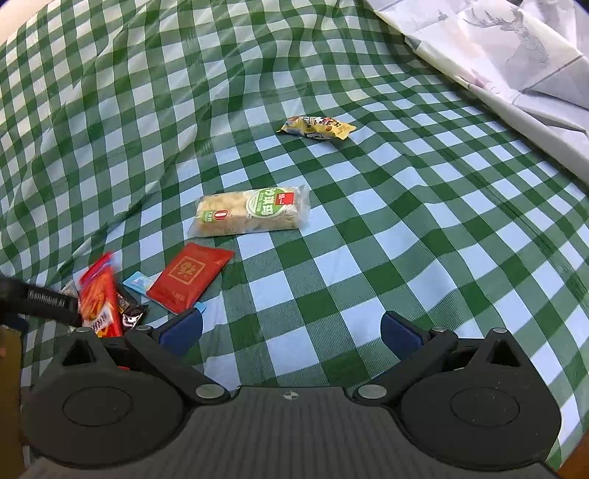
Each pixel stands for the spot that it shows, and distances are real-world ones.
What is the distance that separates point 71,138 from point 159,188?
0.619ft

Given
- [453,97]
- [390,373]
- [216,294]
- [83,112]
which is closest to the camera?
[390,373]

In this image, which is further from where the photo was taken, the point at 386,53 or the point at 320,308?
the point at 386,53

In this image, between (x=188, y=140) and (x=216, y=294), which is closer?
(x=216, y=294)

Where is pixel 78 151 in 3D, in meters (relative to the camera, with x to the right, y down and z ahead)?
(-0.335, -0.149, 0.315)

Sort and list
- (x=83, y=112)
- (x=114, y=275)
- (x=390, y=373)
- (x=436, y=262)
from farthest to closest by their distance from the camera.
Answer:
(x=83, y=112) → (x=114, y=275) → (x=436, y=262) → (x=390, y=373)

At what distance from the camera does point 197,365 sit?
192 millimetres

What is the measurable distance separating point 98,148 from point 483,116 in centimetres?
62.2

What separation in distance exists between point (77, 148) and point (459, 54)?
2.272 ft

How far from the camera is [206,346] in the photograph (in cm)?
20.1

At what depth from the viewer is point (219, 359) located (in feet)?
0.631

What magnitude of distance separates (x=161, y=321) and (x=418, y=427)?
0.233 meters

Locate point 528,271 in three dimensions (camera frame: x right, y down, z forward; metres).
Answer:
(0.211, 0.022, 0.179)

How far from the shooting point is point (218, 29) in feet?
1.081

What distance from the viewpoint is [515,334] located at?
15.1cm

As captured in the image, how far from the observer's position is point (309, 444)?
4.1cm

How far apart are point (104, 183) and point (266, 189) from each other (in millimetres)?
262

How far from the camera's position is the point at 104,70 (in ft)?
0.939

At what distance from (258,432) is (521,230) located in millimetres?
292

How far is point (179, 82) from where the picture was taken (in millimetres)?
338

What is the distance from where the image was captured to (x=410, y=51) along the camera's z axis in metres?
0.452

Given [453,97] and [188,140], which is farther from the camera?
[453,97]

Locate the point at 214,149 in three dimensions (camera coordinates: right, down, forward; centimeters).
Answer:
(-11.3, -14.1, 37.1)
